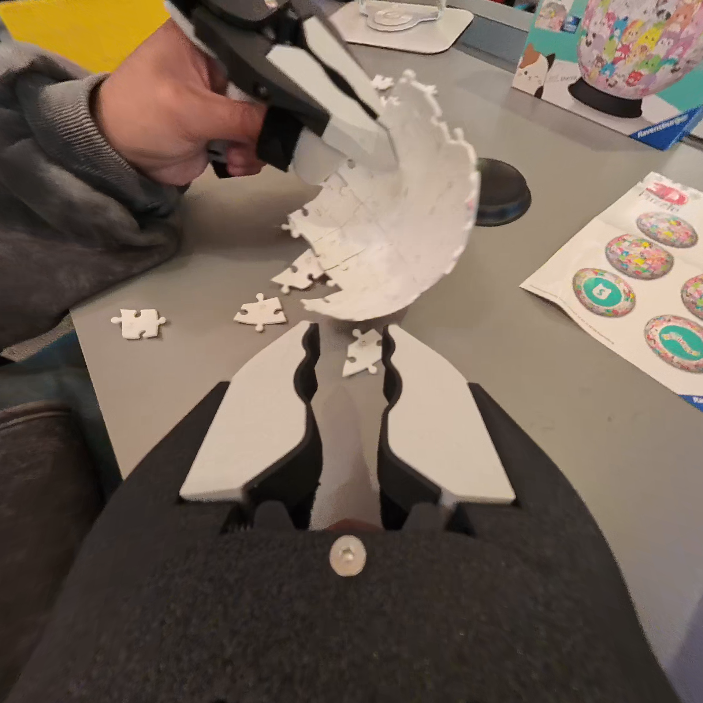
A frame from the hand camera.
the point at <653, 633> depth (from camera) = 138 mm.
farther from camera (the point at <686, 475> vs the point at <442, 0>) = The point at <442, 0>.
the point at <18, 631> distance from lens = 181 mm.
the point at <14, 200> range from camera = 200 mm.
